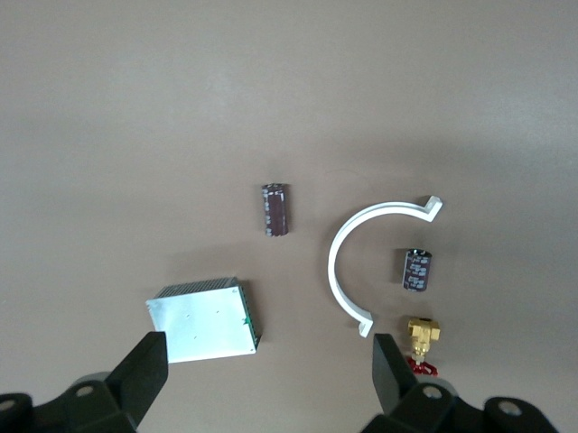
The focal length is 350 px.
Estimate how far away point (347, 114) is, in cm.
41.1
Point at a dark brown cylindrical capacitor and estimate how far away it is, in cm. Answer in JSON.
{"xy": [274, 191], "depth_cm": 42.1}
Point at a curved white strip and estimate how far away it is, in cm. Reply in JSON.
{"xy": [428, 212], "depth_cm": 40.8}
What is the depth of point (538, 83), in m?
0.380
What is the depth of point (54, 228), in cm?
49.2
